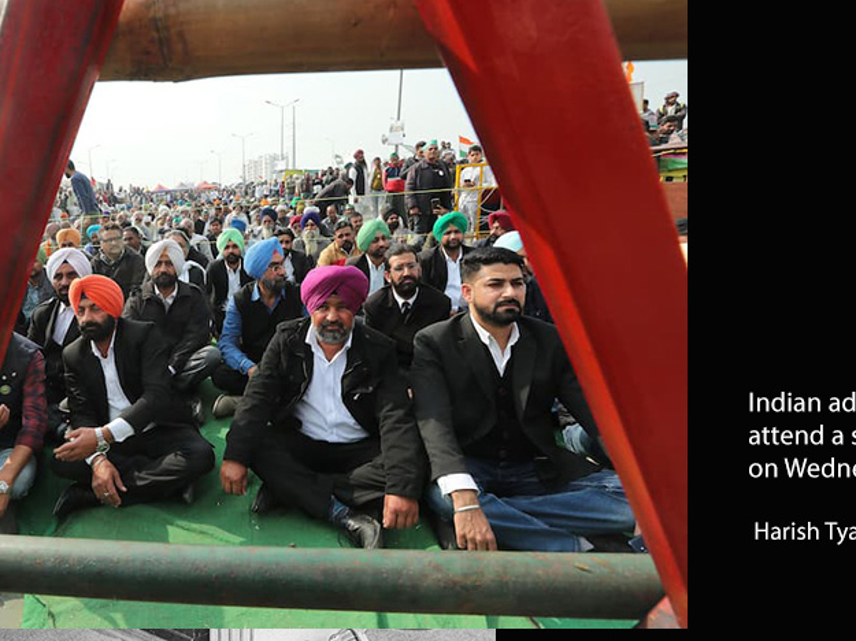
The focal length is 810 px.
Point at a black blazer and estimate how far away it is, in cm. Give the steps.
Location: (359, 396)
Endpoints: (252, 375), (415, 425)
Size in the image = sqrt((415 - 252)^2 + (425 - 375)^2) = 170 px
True size ≈ 58.4 cm
Depth = focal length * true size / size in the image = 810 * 58.4 / 170 = 278.3 cm
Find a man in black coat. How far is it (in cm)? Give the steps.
Location: (508, 425)
Endpoints: (467, 258), (549, 548)
Size in the image = sqrt((549 - 467)^2 + (548 - 258)^2) = 301 px
True size ≈ 97.6 cm
Depth = focal length * true size / size in the image = 810 * 97.6 / 301 = 262.6 cm
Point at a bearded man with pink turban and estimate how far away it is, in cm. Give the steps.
Location: (329, 417)
Endpoints: (314, 269), (355, 544)
Size in the image = sqrt((355 - 314)^2 + (544 - 269)^2) = 278 px
True size ≈ 95.4 cm
Depth = focal length * true size / size in the image = 810 * 95.4 / 278 = 278.0 cm
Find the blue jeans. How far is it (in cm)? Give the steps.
Location: (543, 507)
Endpoints: (428, 493), (634, 517)
Size in the image = sqrt((634 - 428)^2 + (517 - 493)^2) = 207 px
True size ≈ 63.8 cm
Depth = focal length * true size / size in the image = 810 * 63.8 / 207 = 249.7 cm
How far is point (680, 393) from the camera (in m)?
0.885
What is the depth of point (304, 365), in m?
2.821
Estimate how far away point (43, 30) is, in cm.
86.3
